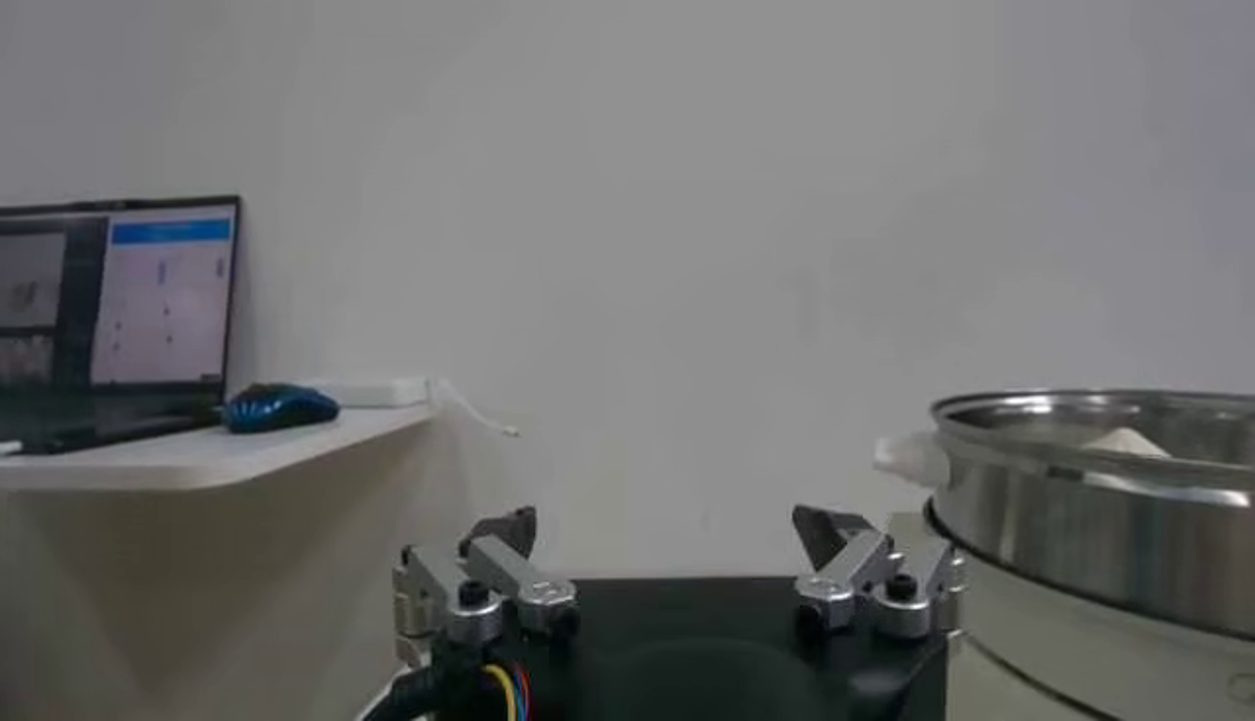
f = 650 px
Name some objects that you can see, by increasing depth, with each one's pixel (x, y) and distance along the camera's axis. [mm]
silver metal steamer pot: [1173, 539], 274 mm
white electric cooker: [1106, 537], 292 mm
blue computer mouse: [261, 408], 515 mm
black laptop: [114, 316], 732 mm

